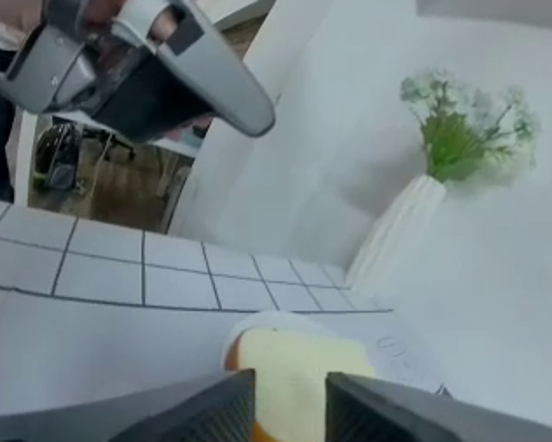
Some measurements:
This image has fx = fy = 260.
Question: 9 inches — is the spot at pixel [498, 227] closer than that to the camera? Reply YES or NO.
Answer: NO

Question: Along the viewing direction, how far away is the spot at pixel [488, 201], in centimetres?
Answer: 33.0 centimetres

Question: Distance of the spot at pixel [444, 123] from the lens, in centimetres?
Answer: 29.9 centimetres

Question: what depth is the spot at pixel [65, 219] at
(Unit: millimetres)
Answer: 222 millimetres

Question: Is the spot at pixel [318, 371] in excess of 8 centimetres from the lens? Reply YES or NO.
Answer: YES

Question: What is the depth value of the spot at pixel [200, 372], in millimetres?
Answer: 165 millimetres

